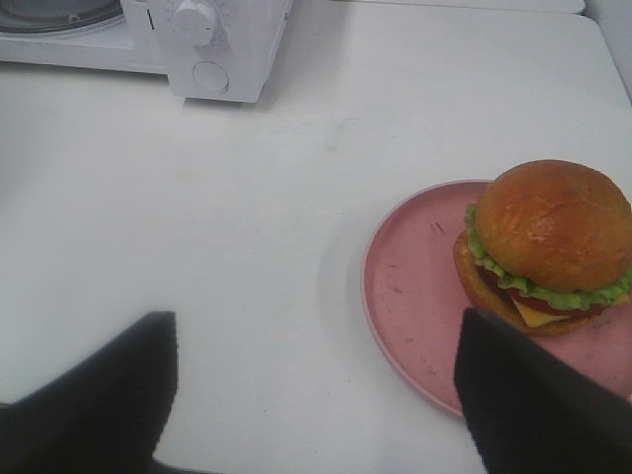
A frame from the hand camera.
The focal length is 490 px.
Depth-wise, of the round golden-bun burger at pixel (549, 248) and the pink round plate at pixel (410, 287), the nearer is the round golden-bun burger.
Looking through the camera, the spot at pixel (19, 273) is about 40.1 cm away.
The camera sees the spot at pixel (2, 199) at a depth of 45.1 cm.
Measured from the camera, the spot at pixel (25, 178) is 46.7 cm away.
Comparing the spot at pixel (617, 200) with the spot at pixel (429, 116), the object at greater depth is the spot at pixel (429, 116).
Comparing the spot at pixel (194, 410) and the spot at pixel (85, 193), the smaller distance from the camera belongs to the spot at pixel (194, 410).
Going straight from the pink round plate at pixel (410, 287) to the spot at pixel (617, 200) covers 15.3 cm.
